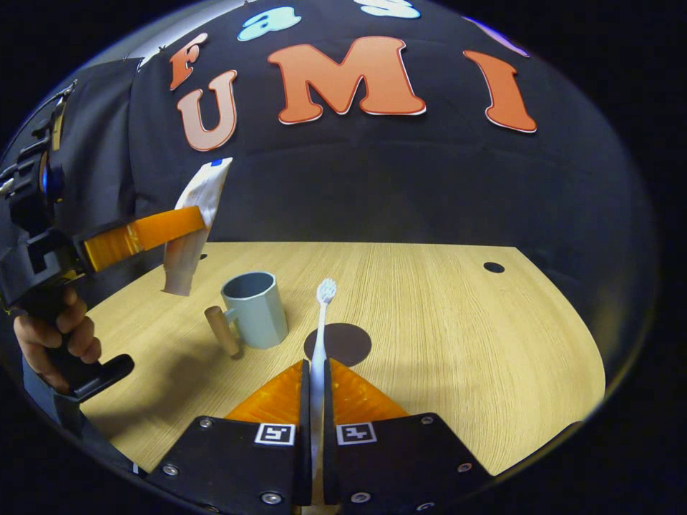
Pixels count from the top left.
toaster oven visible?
no
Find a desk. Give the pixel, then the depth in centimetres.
(461,343), 25.6 cm
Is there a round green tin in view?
no
